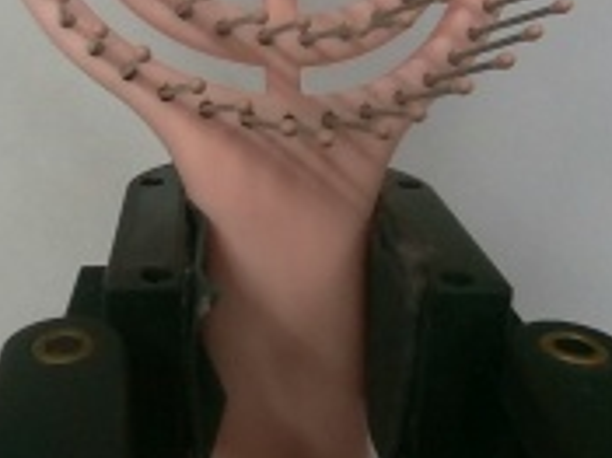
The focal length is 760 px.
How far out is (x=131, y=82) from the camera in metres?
0.078

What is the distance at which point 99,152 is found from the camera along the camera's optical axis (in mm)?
194

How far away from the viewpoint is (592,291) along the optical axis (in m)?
0.192

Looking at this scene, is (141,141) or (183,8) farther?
(141,141)

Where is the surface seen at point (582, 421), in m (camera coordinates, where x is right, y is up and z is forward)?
(0.022, -0.015, 0.065)

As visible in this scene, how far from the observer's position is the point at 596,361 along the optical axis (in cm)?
7.4

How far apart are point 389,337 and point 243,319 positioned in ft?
0.054

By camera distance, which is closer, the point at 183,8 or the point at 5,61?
the point at 183,8

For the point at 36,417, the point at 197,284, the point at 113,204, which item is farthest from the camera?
the point at 113,204

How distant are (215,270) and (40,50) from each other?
0.477 ft

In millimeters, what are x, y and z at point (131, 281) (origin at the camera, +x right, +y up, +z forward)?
(-17, -5, 73)

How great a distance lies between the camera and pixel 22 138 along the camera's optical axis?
0.194m

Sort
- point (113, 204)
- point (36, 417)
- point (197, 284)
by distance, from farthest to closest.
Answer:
1. point (113, 204)
2. point (197, 284)
3. point (36, 417)

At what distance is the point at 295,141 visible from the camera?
0.270 ft

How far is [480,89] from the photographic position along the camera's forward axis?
21.4 centimetres

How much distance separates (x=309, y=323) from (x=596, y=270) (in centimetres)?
12.6

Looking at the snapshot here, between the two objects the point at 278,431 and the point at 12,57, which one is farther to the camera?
the point at 12,57

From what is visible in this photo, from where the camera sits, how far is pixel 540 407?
0.067m

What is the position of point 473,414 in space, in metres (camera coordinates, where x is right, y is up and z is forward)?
(0.016, -0.018, 0.079)

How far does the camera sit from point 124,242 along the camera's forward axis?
8.1 centimetres

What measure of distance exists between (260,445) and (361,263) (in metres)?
0.024

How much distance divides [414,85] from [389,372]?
31 mm

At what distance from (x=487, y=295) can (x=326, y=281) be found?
0.066 ft
